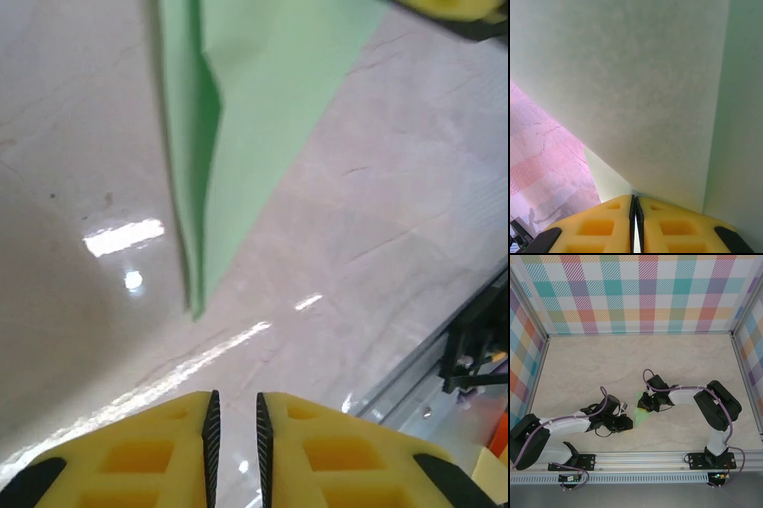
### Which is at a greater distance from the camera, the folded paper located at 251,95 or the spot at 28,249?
folded paper located at 251,95

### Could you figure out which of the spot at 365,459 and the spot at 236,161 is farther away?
spot at 236,161

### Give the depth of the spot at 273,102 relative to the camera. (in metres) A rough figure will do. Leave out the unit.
0.11

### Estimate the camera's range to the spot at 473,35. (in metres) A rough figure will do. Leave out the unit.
0.11

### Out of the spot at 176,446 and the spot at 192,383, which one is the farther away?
spot at 192,383

